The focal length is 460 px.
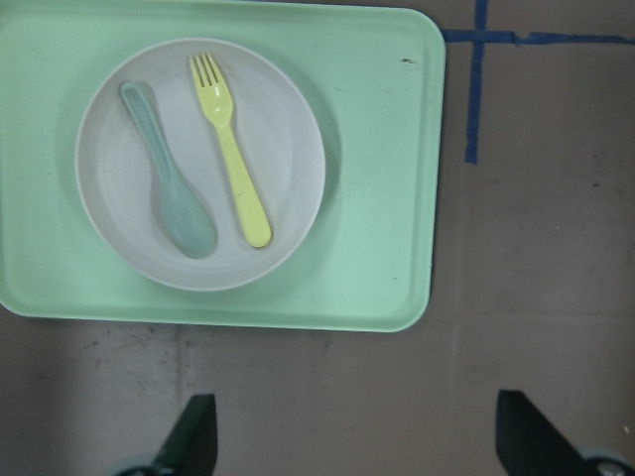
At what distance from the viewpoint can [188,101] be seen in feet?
1.25

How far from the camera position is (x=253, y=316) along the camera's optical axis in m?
0.40

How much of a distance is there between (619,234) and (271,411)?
1.118 feet

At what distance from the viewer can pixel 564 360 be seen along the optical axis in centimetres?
40.8

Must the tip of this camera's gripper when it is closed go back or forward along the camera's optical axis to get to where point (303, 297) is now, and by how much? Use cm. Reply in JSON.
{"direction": "forward", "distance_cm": 24.1}

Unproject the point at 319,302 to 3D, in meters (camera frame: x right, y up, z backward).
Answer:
(0.001, -0.055, -0.402)

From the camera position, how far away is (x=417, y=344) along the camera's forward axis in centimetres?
40.7

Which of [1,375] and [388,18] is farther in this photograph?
[1,375]

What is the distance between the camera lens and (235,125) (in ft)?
1.26

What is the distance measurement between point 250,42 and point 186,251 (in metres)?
0.18

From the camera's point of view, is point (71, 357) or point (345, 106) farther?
point (71, 357)

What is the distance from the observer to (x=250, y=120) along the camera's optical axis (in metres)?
0.38

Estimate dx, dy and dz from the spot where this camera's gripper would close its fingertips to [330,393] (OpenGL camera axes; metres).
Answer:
(-0.001, -0.080, -0.252)

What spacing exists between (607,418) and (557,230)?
0.18m

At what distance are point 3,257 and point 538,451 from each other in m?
0.43

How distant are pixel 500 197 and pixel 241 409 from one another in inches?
11.54

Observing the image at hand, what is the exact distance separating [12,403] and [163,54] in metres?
0.34

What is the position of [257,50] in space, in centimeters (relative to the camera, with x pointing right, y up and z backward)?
(-5.0, 15.6, -37.8)

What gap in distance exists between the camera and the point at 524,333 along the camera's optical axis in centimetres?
40.5

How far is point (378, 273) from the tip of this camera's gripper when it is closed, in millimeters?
244

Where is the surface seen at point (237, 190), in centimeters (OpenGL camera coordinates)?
(-6.8, 4.1, -38.4)

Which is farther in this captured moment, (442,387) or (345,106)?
(442,387)

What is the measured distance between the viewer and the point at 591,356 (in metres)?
0.41

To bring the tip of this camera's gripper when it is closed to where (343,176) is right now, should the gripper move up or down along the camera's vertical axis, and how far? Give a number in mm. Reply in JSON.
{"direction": "up", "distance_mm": 112}

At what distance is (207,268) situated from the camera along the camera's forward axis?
39.7cm
